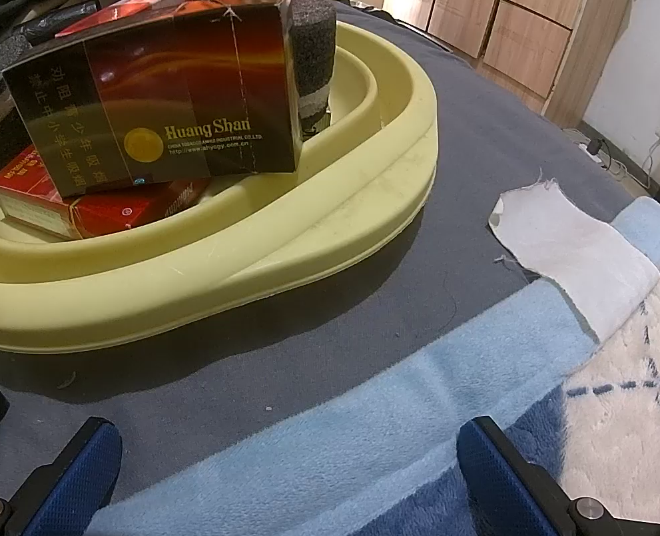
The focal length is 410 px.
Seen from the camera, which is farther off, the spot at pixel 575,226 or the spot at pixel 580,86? spot at pixel 580,86
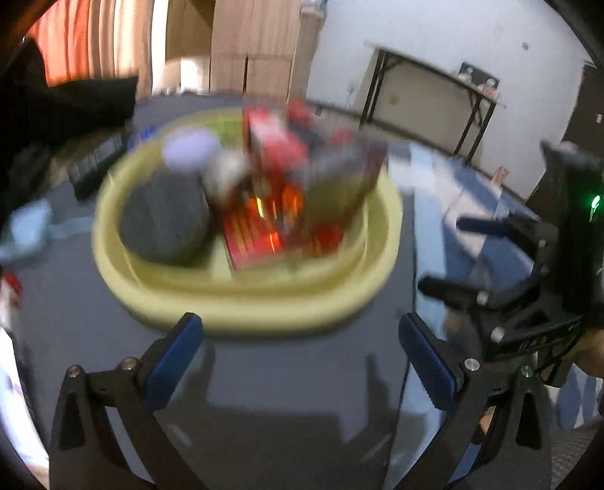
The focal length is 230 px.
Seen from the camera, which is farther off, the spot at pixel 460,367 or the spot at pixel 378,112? spot at pixel 378,112
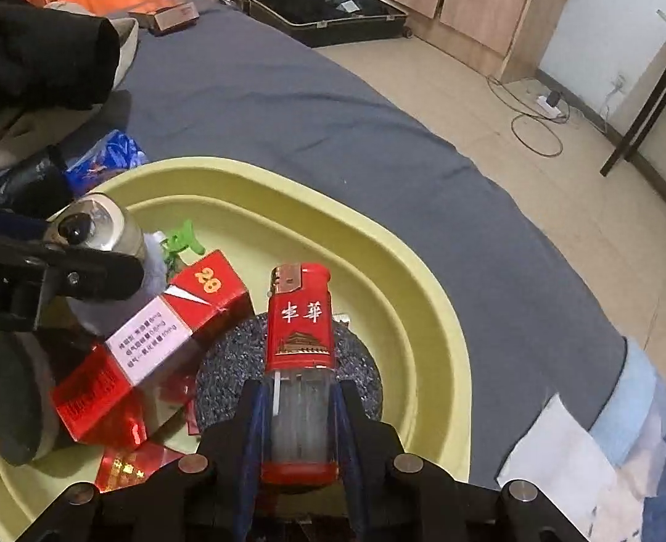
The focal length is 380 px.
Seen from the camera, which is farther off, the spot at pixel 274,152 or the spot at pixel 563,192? spot at pixel 563,192
